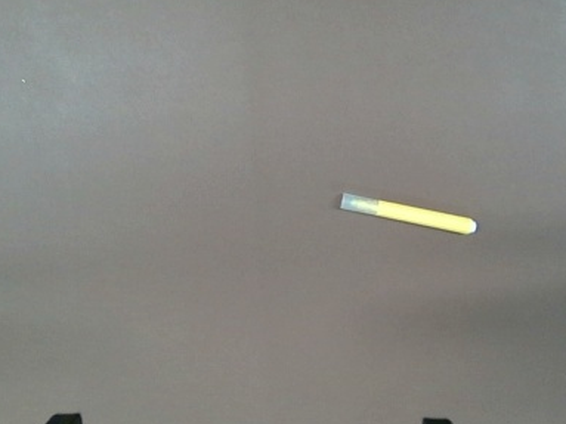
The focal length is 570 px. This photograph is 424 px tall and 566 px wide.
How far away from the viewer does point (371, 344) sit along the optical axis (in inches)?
22.51

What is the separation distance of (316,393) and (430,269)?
0.563ft

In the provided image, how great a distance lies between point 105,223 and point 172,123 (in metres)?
0.12

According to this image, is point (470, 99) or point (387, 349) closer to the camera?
point (470, 99)

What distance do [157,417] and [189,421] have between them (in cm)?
3.4

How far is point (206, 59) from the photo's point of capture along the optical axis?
540 mm

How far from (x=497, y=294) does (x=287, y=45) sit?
0.32 metres

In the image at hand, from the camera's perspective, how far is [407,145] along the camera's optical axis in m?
0.54

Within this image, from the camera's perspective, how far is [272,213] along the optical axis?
557mm

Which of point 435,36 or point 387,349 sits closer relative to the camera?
point 435,36

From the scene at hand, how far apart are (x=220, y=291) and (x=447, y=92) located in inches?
11.45

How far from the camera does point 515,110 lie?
534 mm

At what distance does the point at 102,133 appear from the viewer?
553mm

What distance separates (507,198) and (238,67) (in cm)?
28.6

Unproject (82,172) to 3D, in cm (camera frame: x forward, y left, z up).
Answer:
(55.9, 19.5, 3.9)

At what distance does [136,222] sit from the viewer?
564 mm

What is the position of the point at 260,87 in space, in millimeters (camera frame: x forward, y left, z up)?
(541, 21, 117)

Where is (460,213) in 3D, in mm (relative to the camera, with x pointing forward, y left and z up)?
(550, -172, -1)

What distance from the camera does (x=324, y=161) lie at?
548mm

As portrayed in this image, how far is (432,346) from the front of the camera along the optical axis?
570mm

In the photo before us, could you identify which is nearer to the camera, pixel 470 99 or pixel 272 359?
pixel 470 99
